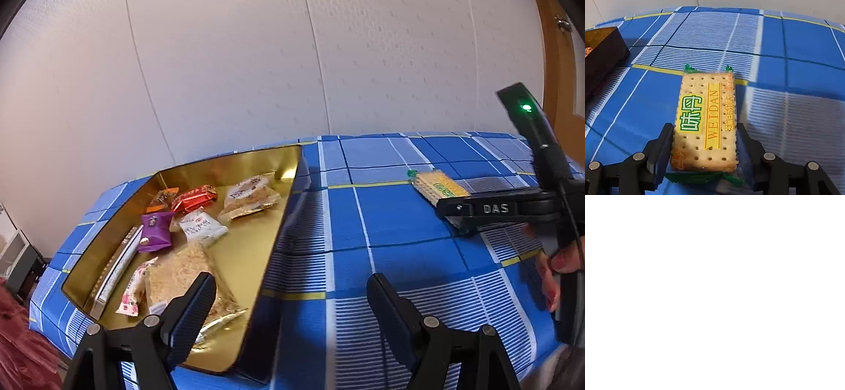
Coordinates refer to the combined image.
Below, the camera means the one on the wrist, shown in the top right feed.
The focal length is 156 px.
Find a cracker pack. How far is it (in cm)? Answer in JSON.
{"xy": [707, 119], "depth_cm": 11.4}
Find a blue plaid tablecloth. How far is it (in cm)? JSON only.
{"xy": [808, 86], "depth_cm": 13.8}
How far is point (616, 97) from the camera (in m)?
0.18
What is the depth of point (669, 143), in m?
0.10
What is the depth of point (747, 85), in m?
0.15
